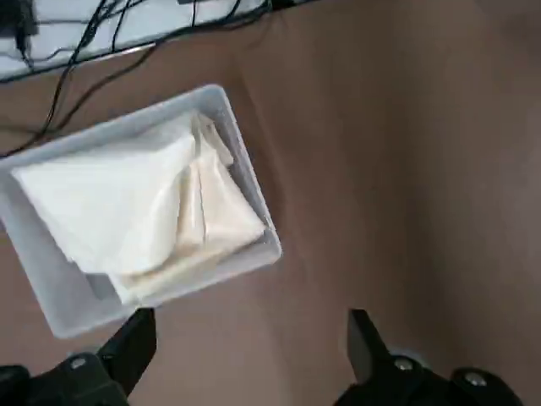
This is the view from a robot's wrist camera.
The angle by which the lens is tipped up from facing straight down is 4 deg.
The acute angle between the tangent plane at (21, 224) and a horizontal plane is 85 deg.
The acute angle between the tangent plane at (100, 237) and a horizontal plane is 11 deg.
